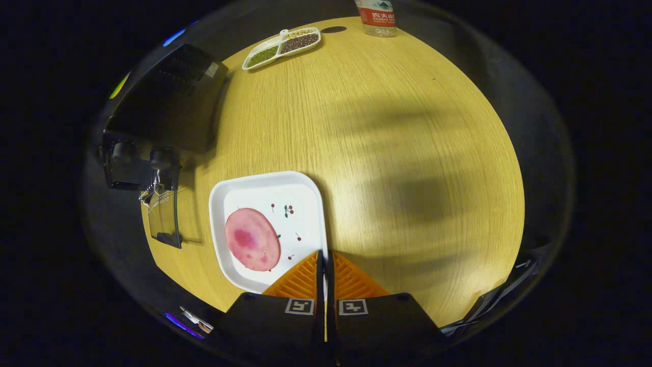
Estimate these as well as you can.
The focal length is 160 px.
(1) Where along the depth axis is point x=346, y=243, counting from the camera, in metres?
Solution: about 0.133 m
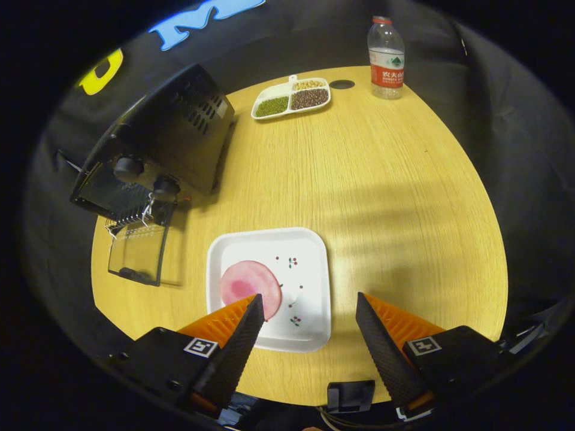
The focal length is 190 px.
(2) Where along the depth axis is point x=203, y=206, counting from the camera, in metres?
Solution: about 0.299 m
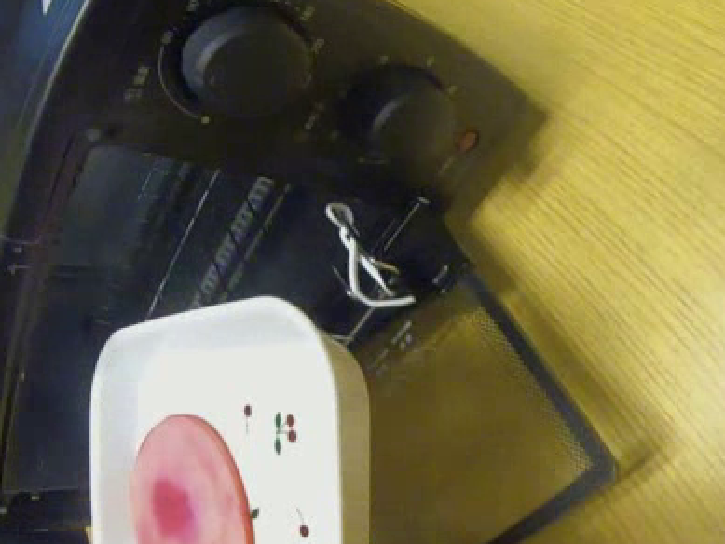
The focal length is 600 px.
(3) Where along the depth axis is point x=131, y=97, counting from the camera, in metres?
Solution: about 0.166 m
